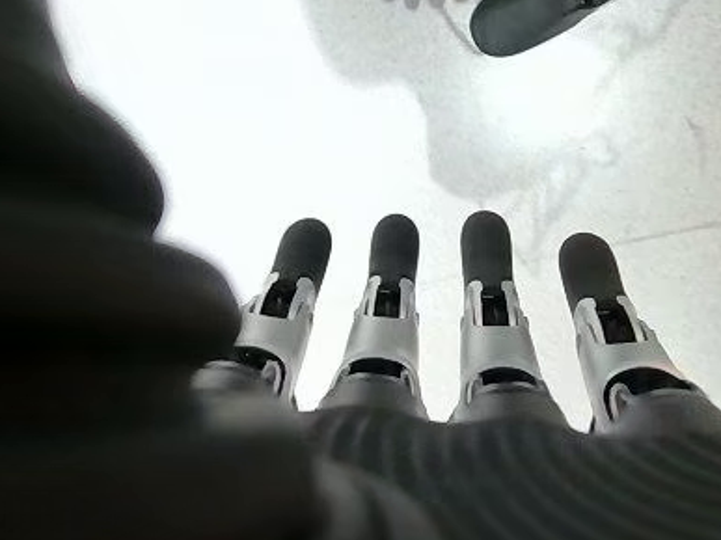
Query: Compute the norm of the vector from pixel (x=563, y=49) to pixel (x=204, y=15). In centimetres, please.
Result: About 35.3 centimetres.
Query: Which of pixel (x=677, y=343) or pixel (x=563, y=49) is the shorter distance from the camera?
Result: That's pixel (x=563, y=49).
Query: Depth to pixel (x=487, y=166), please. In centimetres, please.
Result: 54.3 centimetres, roughly.
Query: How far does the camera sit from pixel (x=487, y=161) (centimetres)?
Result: It's roughly 54.1 centimetres from the lens.
